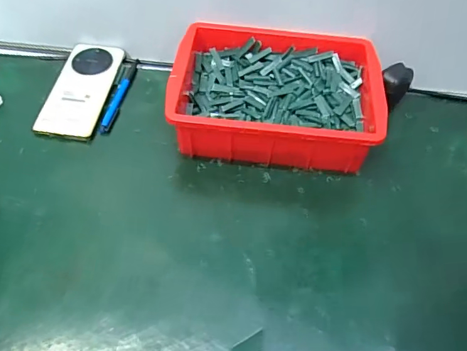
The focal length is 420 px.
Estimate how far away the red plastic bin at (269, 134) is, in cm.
53.1
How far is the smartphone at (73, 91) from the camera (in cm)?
57.1
